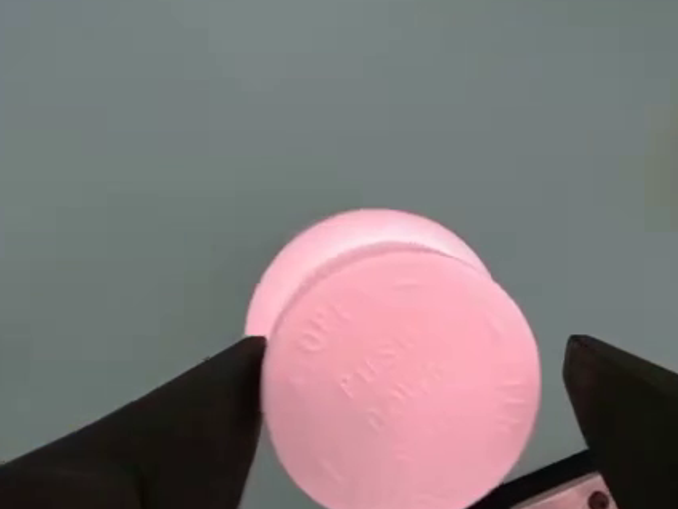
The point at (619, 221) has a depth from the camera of 24 centimeters.
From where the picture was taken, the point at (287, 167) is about 22 centimeters away.
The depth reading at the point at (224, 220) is 22 centimeters.
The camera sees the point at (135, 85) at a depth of 22 centimeters.
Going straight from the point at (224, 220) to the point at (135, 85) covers 6 centimeters.
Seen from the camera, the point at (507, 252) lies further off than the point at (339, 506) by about 14 centimeters.
